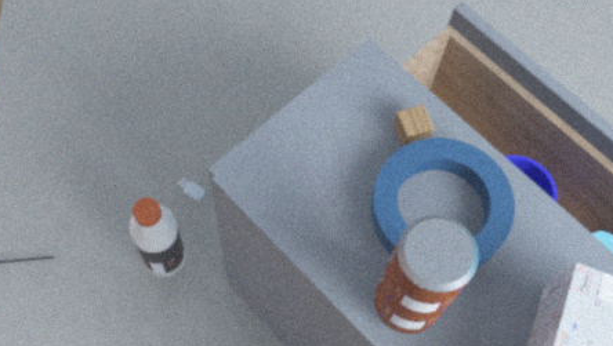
Query: I'm wondering how far the bottle @ [156, 237] is from the block @ [413, 124].
a) 34.2 centimetres
b) 21.9 centimetres
c) 53.4 centimetres
d) 83.5 centimetres
Result: a)
Query: From where this photo was taken, how far away is the bottle @ [156, 237]?
a) 88.2 centimetres
b) 176.9 centimetres
c) 44.0 centimetres
Result: a)
Query: depth from camera for the block @ [413, 124]
a) 114.5 centimetres
b) 41.2 centimetres
c) 24.7 centimetres
d) 68.7 centimetres
Result: d)
Query: Need the closer of pixel [245, 91] and pixel [428, 79] to the camera.
a) pixel [428, 79]
b) pixel [245, 91]
Result: a)
Query: Which of these two is further from the camera: pixel [229, 58], pixel [126, 331]?
a) pixel [126, 331]
b) pixel [229, 58]
Result: b)
Query: Find the distance between pixel [163, 270] and the camera.
a) 97.3 centimetres
b) 50.1 centimetres
c) 189.0 centimetres
Result: a)
Query: For the log: distance between pixel [323, 62] and pixel [428, 79]?
a) 16.5 centimetres
b) 28.7 centimetres
Result: b)
